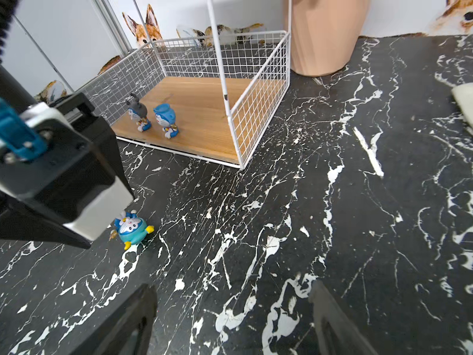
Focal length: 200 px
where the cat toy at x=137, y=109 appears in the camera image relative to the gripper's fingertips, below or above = above
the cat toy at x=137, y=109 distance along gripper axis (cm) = 27
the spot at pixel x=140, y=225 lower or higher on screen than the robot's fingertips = higher
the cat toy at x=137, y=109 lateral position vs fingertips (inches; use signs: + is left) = 6
